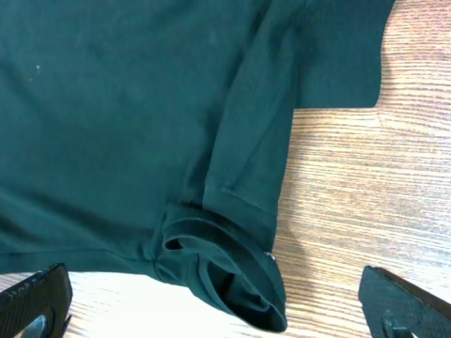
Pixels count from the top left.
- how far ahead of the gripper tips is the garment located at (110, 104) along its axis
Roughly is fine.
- 22 cm.
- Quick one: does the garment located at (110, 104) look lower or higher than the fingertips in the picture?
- Higher.
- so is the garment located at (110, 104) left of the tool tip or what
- Yes.
